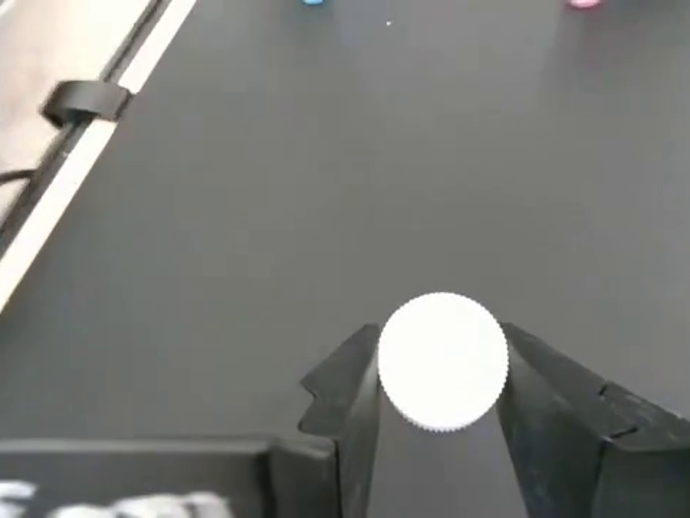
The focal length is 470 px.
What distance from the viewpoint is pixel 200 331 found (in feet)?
0.793

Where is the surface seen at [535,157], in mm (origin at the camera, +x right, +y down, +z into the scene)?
(107, -57, 253)

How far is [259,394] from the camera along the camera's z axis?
22.3 centimetres

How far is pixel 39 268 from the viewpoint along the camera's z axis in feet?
0.899

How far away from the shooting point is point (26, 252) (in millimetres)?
281

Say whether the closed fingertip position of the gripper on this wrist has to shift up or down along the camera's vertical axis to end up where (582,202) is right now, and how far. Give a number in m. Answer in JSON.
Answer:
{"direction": "up", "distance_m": 0.049}

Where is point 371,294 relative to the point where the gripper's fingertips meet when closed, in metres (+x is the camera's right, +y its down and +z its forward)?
(-0.007, -0.001, 0.128)

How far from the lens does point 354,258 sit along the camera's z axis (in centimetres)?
24.5

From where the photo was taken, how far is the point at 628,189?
236 mm

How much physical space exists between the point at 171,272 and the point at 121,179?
0.252 feet

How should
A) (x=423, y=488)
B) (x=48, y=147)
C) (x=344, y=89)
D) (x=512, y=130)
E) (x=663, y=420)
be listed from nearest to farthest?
(x=663, y=420), (x=423, y=488), (x=512, y=130), (x=344, y=89), (x=48, y=147)

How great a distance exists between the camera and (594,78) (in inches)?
10.64

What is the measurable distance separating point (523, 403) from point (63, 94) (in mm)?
353

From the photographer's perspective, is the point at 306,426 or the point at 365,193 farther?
the point at 365,193

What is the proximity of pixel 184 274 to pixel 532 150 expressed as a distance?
0.204 metres

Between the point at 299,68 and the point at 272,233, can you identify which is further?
the point at 299,68

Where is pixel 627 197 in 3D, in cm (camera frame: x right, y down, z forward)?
(15.1, -3.3, 23.4)

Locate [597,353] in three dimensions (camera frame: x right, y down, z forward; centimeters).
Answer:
(11.7, 4.4, 20.5)

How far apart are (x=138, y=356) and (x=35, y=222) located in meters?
0.116

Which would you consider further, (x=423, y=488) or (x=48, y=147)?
(x=48, y=147)

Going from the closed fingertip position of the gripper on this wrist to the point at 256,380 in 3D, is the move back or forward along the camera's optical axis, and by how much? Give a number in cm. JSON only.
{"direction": "forward", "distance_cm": 11.9}

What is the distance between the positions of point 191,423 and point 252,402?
0.029 meters

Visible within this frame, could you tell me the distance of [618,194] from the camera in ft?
0.773

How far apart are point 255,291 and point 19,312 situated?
12.9cm

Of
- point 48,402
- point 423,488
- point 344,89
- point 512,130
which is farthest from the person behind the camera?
point 344,89

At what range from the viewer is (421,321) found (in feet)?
0.316

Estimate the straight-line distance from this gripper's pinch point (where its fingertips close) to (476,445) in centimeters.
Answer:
11.5
